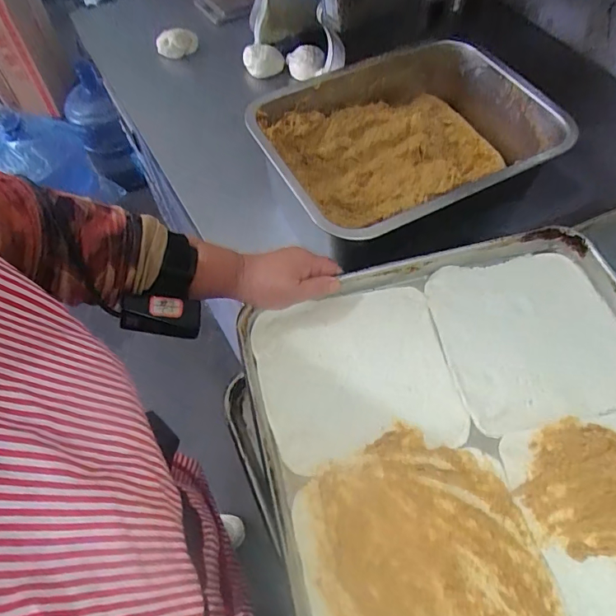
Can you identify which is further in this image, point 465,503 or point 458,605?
point 465,503

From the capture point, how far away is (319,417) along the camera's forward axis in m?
0.446

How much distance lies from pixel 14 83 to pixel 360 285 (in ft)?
6.454

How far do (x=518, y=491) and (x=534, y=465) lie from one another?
0.030 m

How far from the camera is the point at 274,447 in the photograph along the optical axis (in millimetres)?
429

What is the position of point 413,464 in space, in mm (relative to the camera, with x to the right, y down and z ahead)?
(96, 142, 418)

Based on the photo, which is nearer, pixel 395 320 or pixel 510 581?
pixel 510 581

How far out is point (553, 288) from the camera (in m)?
0.506

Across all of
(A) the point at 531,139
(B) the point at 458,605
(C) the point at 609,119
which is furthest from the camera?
(C) the point at 609,119

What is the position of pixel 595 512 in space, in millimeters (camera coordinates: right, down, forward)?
(244, 174, 390)

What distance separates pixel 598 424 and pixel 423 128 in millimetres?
405

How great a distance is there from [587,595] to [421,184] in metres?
0.464

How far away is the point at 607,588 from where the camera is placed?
36.6 centimetres

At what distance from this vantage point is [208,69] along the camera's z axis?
0.911 metres

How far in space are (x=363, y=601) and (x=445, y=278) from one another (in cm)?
32.9

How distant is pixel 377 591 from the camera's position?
373 millimetres

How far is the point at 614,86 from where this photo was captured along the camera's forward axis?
2.674 ft

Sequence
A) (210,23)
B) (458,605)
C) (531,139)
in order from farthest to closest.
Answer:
(210,23), (531,139), (458,605)

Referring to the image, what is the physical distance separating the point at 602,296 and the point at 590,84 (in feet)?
1.814

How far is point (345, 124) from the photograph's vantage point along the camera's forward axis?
632 millimetres

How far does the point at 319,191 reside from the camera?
2.000 ft

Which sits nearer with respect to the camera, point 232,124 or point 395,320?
point 395,320

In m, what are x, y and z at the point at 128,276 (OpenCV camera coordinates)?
(-0.157, -0.028, 0.401)
